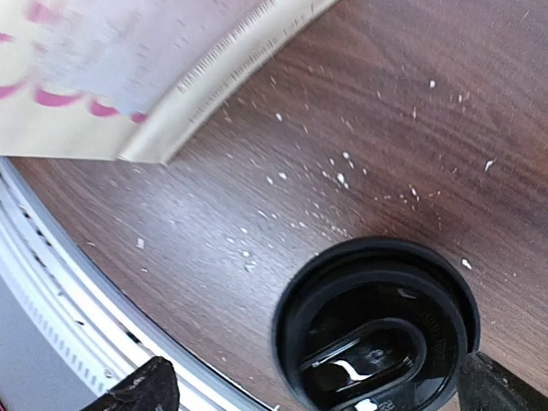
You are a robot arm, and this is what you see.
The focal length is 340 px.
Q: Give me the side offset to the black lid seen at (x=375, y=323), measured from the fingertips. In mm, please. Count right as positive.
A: 21
